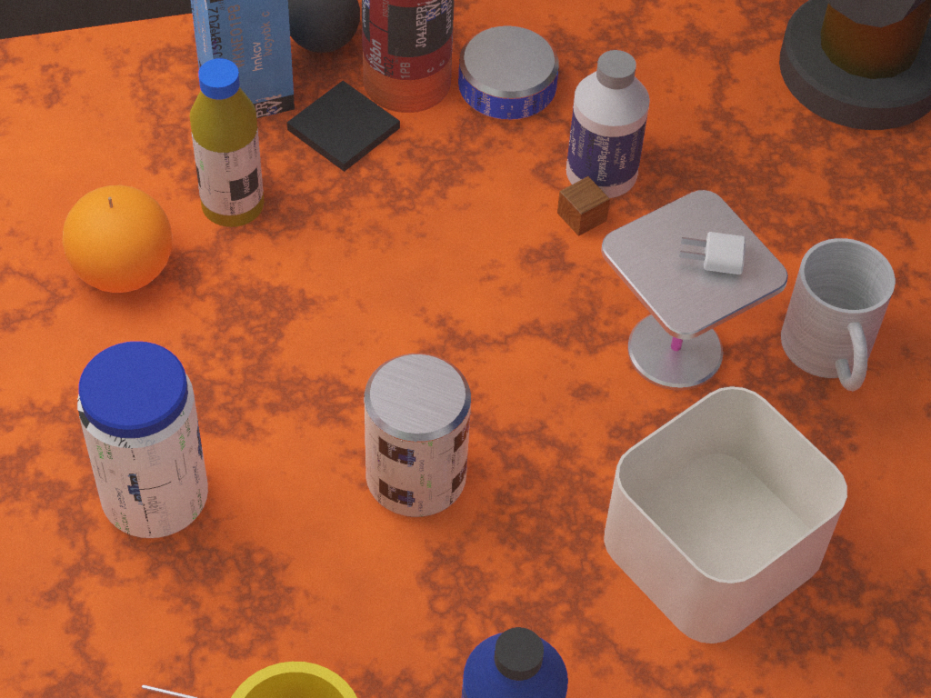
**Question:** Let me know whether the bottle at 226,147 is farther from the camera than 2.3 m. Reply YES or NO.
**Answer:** NO

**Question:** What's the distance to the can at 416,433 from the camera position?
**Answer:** About 1.25 m from the camera.

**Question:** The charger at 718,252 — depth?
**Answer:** That's 1.33 m.

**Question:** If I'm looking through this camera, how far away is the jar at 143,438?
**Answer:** I'd estimate 1.22 m.

